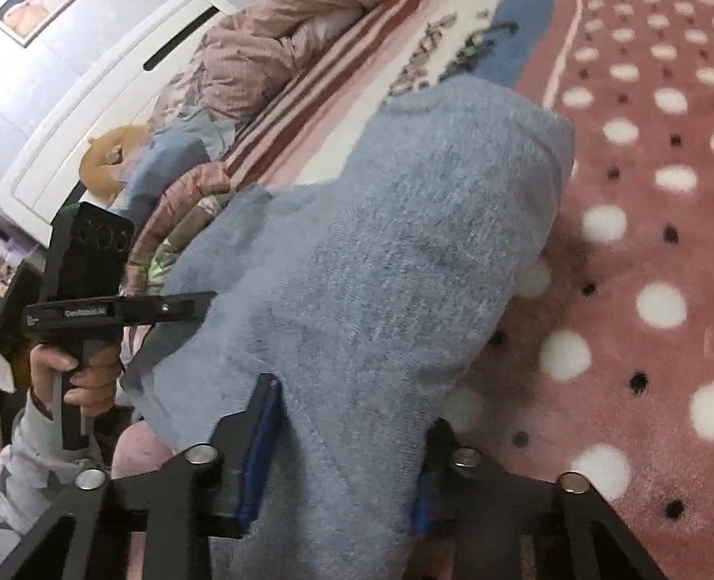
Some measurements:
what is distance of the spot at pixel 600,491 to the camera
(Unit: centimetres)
7.8 cm
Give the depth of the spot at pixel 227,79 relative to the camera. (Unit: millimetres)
727 mm
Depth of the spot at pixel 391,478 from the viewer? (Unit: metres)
0.082 m
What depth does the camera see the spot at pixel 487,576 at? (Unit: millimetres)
45 mm
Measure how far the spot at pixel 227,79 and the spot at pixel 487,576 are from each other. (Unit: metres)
0.921 m
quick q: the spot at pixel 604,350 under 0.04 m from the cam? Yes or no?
no
